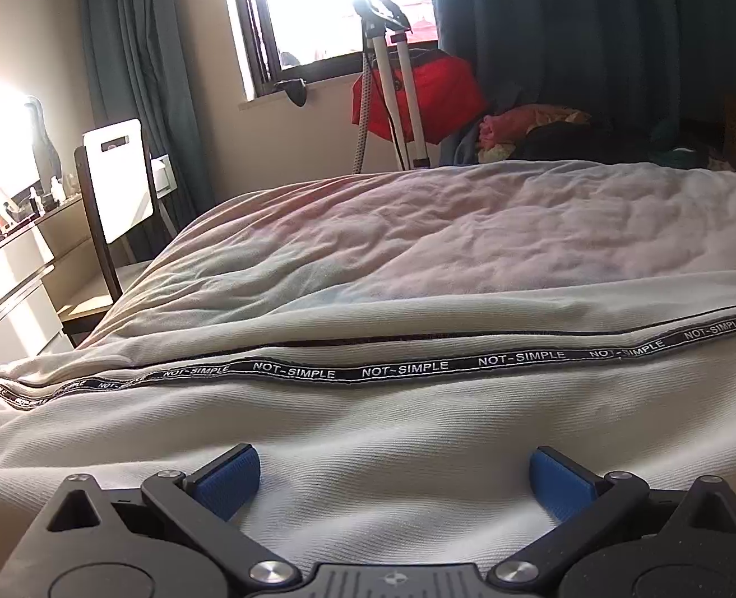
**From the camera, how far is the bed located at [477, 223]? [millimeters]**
About 420 mm

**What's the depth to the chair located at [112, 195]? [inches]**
About 44.9 in

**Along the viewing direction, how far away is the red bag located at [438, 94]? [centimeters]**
About 119.1 cm

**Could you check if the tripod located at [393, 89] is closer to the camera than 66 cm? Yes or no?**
No

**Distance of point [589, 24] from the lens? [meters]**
About 1.151 m

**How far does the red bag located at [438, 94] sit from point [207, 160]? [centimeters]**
About 113.8 cm

